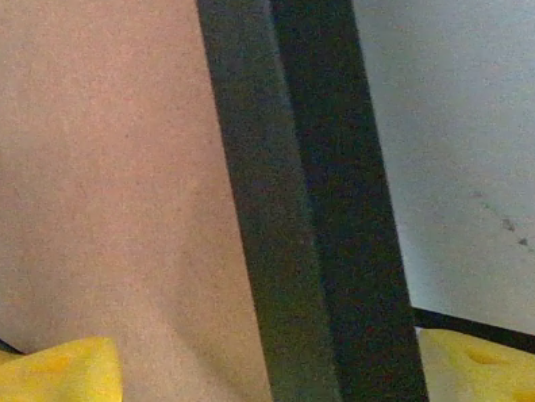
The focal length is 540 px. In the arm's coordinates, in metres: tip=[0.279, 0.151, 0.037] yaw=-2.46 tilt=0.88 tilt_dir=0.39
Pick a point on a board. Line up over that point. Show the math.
Board: pixel (52, 104)
Spot straight below the gripper: (264, 361)
Gap right in the image ≈ -0.119 m
Gap up in the image ≈ 0.033 m
Image right, in the arm's axes = (cos(yaw), sin(yaw)) = (cos(-2.46), sin(-2.46)) = (-0.777, -0.630)
Image up, in the arm's axes = (-sin(yaw), cos(yaw)) = (0.630, -0.777)
Move = gap right · image right + gap up · image up = -0.119 · (-0.777, -0.630) + 0.033 · (0.630, -0.777) = (0.113, 0.049) m
Goal = tip + move = (0.279, 0.151) + (0.113, 0.049) = (0.392, 0.200) m
Length of the move = √(0.113² + 0.049²) = 0.123 m
Lined up already (within 0.02 m)? 0.123 ≥ 0.02, so no
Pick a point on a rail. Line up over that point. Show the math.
Rail: pixel (293, 173)
Spot straight below the gripper: (264, 361)
Gap right in the image ≈ 0.008 m
Gap up in the image ≈ 0.036 m
Image right, in the arm's axes = (cos(yaw), sin(yaw)) = (cos(-2.46), sin(-2.46)) = (-0.777, -0.630)
Image up, in the arm's axes = (-sin(yaw), cos(yaw)) = (0.630, -0.777)
Move = gap right · image right + gap up · image up = 0.008 · (-0.777, -0.630) + 0.036 · (0.630, -0.777) = (0.016, -0.033) m
Goal = tip + move = (0.279, 0.151) + (0.016, -0.033) = (0.295, 0.118) m
Length of the move = √(0.016² + (-0.033)²) = 0.037 m
Lined up already (within 0.02 m)? 0.037 ≥ 0.02, so no
